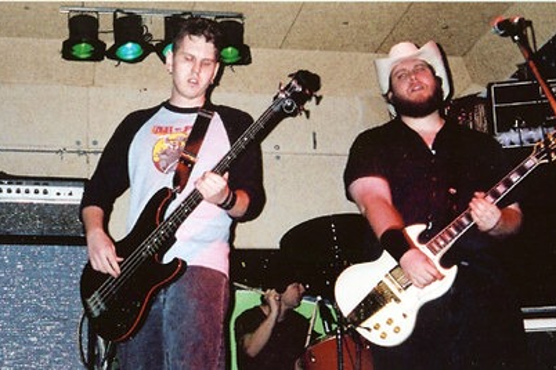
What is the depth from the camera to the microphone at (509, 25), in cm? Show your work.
Opposite edges: (491, 25), (532, 25)
Real size across the line of sight ≈ 15.9 cm
Size in the image = 532 - 491 = 41 px
Focal length ≈ 790 px
Depth = focal length * real size / size in the image = 790 * 15.9 / 41 = 306.4 cm
